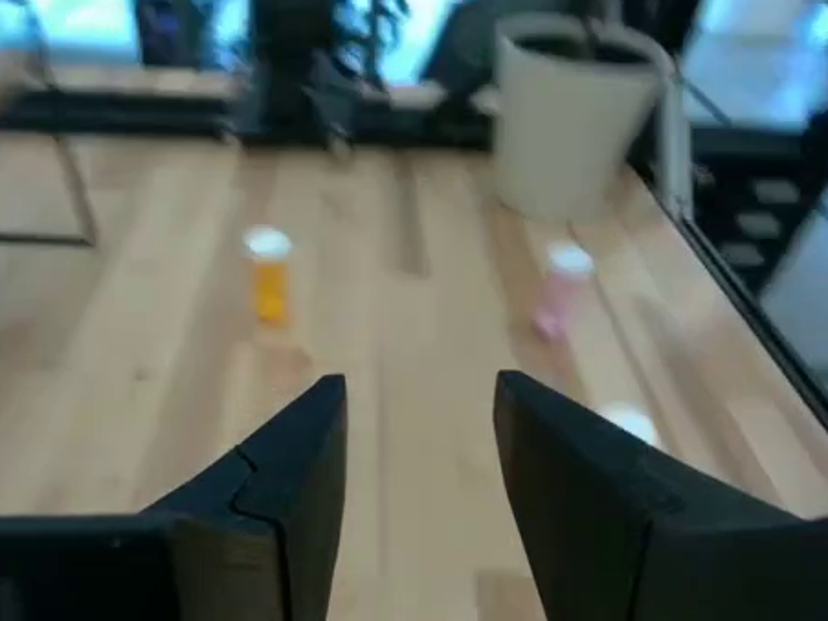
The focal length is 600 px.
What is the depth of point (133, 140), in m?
0.603
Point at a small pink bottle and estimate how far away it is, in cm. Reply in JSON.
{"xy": [570, 261], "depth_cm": 37.8}
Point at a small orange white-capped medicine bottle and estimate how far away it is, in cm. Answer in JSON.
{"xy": [268, 243], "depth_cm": 37.3}
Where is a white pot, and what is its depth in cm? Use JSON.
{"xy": [577, 103], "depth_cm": 45.3}
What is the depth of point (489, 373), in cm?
38.3
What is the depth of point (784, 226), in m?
0.677
